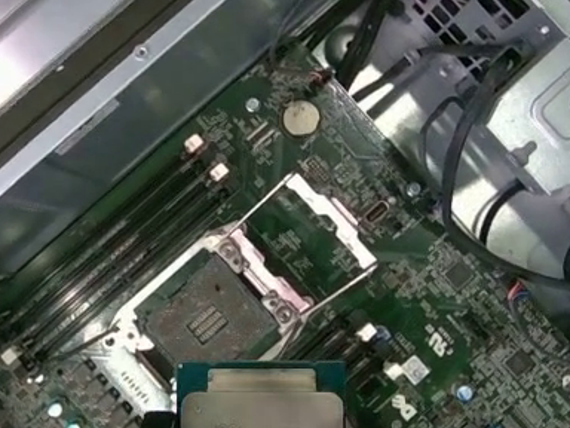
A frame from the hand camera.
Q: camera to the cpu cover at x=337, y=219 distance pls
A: The image puts the cpu cover at x=337, y=219 at a depth of 33.0 cm.
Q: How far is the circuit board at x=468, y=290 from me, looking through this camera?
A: The camera is separated from the circuit board at x=468, y=290 by 33.7 cm.
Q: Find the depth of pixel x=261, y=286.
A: Looking through the camera, pixel x=261, y=286 is about 31.8 cm away.
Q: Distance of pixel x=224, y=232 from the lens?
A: From the lens, pixel x=224, y=232 is about 32.2 cm away.
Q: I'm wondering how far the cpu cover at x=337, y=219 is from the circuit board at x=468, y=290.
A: In the real scene, the circuit board at x=468, y=290 and the cpu cover at x=337, y=219 are separated by 8.2 cm, point to point.
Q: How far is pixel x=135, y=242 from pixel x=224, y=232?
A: Measured in 3D, the distance from pixel x=135, y=242 to pixel x=224, y=232 is 4.9 cm.
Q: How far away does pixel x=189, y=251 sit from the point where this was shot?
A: From where the picture was taken, pixel x=189, y=251 is about 32.1 cm away.
